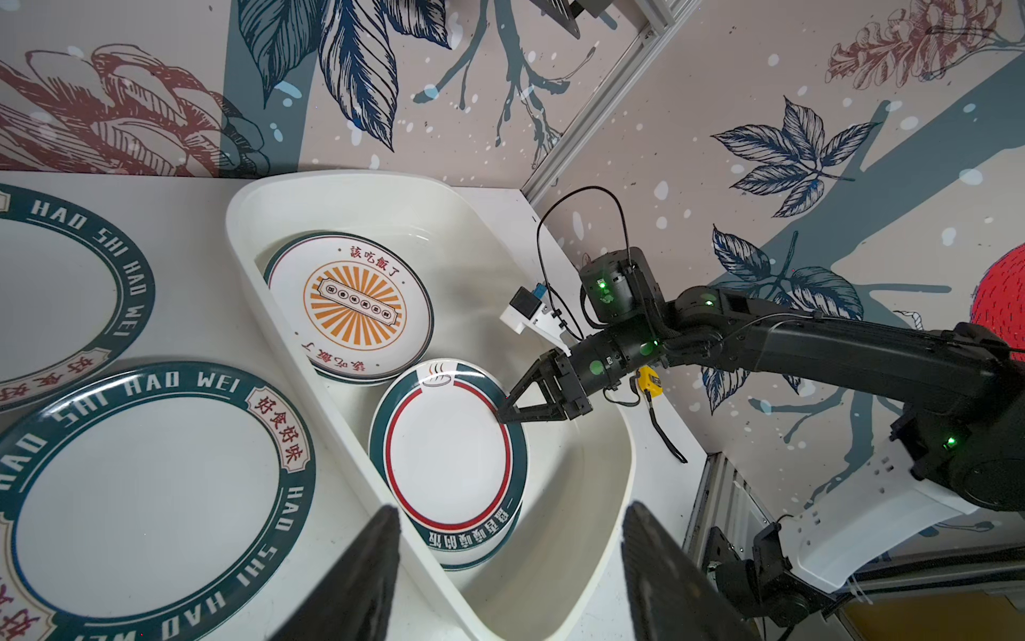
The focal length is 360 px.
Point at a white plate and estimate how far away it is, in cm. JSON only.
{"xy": [450, 459], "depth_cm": 38.9}
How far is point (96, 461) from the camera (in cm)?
24.3
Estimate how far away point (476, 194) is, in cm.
74.9
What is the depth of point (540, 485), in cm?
45.3
